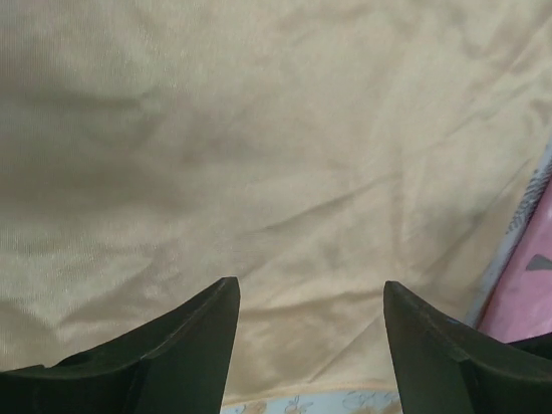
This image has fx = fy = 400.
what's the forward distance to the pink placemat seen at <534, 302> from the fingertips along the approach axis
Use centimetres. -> about 11.9 cm
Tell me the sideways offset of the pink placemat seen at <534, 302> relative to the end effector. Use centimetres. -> right 21.8 cm
